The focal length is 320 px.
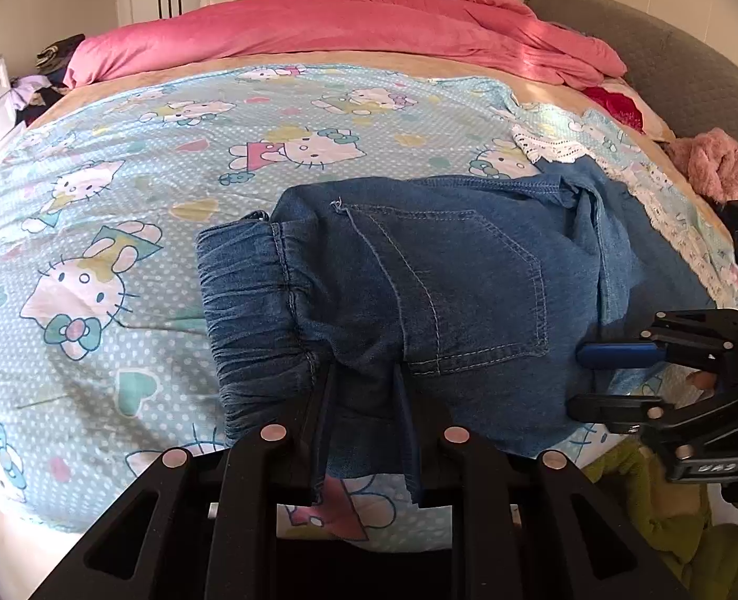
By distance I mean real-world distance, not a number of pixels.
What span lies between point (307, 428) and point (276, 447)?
12 mm

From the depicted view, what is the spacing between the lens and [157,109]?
0.309 meters

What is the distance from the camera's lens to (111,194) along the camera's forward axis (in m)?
0.210

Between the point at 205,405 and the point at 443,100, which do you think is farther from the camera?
the point at 443,100

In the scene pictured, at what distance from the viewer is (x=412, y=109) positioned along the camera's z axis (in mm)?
348

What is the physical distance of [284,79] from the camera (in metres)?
0.388

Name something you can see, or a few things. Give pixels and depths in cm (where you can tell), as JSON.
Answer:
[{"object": "Hello Kitty bedsheet", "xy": [151, 213], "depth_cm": 19.5}, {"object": "pink duvet", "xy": [341, 23], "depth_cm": 53.0}, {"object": "elastic waistband", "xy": [250, 318], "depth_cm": 11.5}, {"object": "grey headboard", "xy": [678, 53]}]

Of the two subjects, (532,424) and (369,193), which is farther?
(369,193)

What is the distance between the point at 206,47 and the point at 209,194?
574mm

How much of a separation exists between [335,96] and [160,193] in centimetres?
25.7

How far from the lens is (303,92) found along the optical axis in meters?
0.357

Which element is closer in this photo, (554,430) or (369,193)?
(554,430)

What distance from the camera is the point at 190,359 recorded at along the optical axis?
0.451 ft

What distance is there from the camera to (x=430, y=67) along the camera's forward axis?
21.02 inches

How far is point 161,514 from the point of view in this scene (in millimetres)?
45

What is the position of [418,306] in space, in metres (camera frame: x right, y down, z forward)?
(0.021, 0.003, 0.135)

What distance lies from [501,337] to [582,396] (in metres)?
0.058

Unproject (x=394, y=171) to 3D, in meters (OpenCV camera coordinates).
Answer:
(0.022, -0.109, 0.259)
